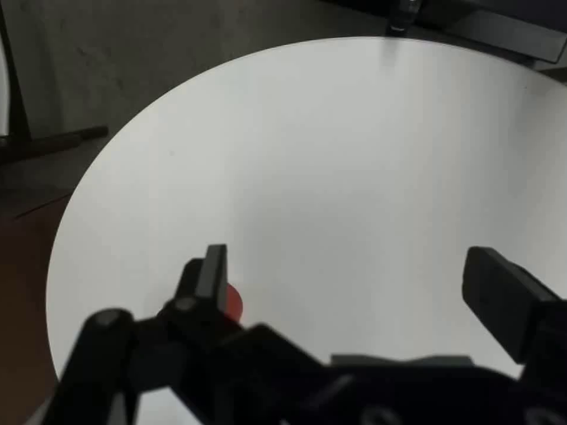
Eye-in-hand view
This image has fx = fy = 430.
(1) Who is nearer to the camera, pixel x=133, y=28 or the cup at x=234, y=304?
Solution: the cup at x=234, y=304
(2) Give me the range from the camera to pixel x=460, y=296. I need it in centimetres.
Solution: 54.2 cm
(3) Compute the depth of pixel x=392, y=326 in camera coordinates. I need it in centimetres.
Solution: 57.1 cm
